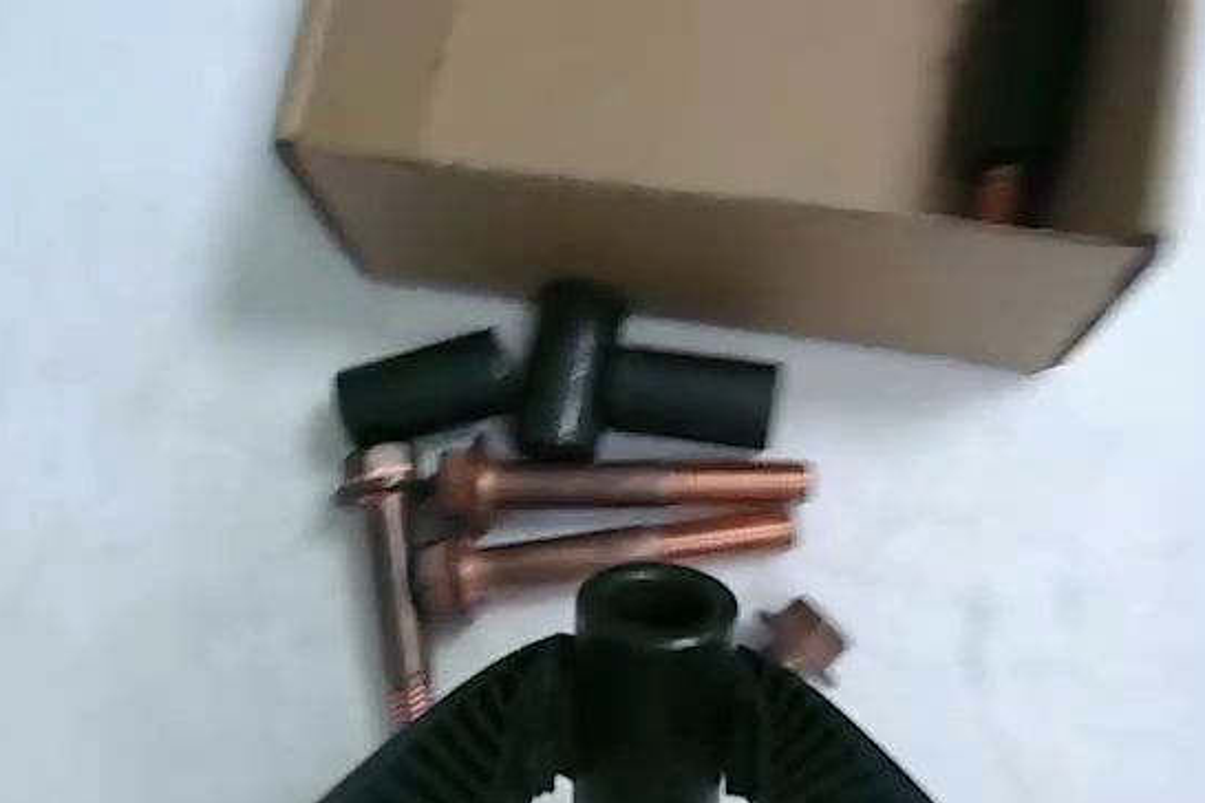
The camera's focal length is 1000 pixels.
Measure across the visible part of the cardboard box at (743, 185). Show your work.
Actual size ≈ 15.3 cm
Edges: (305, 185), (1161, 185)
Size in the image = 1161 - 305 = 856 px
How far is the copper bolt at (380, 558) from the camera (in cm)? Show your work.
Actual size ≈ 5.6 cm
Edges: (373, 447), (392, 713)
Size in the image = sqrt((392 - 373)^2 + (713 - 447)^2) = 267 px
Depth = focal length * actual size / size in the image = 1000 * 5.6 / 267 = 21.0 cm
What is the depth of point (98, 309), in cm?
23.2
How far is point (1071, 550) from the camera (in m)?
0.209
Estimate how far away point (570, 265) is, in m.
0.210
